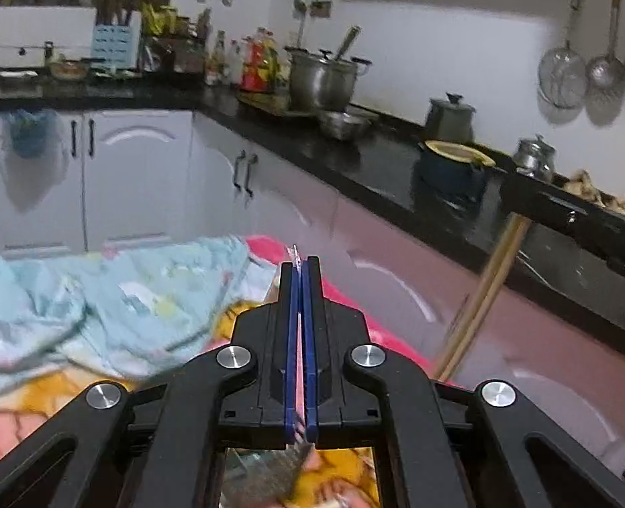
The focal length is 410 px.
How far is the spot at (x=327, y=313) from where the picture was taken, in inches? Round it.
4
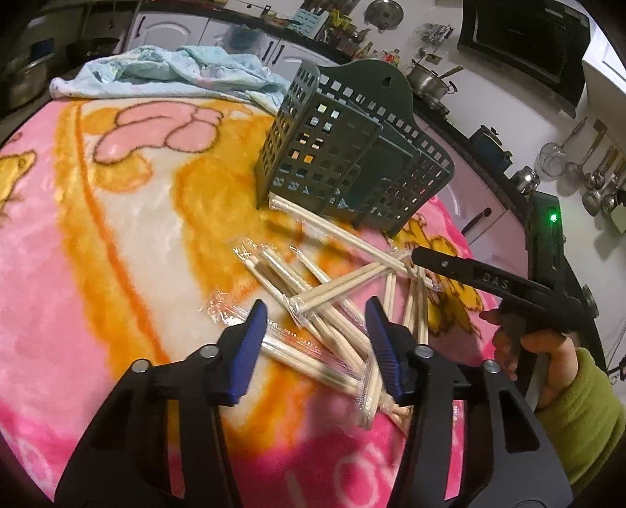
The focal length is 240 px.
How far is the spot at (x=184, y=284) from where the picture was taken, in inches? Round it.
5
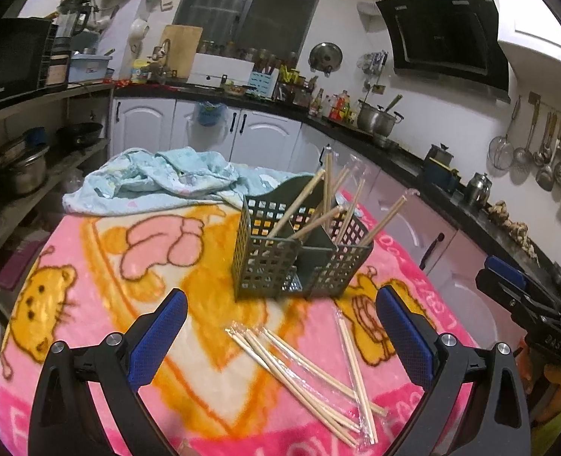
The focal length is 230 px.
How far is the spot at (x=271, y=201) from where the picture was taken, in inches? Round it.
12
